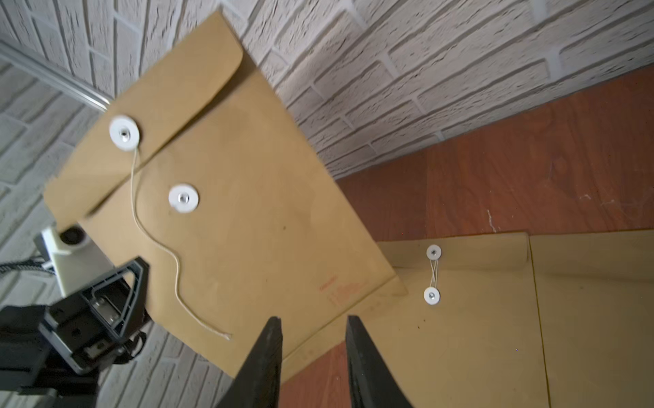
After spinning the image a half circle, would the white disc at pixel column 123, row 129 lie left or right of centre? Answer: Right
Picture a shutter sliding down over the image from the top. Which gets covered first: the white disc or the white button at pixel column 432, row 295? Answer: The white disc
In a depth map from this camera where larger values mean farther, would the white button at pixel column 432, row 295 have a larger value than the white disc? Answer: Yes
If this photo were mirrored left-to-right, would the white disc then appear to the right of the white button at pixel column 432, row 295? Answer: Yes
If the camera may only move in a straight line, which of the white button at pixel column 432, row 295 or the white disc is the longer trip to bump? Answer: The white button
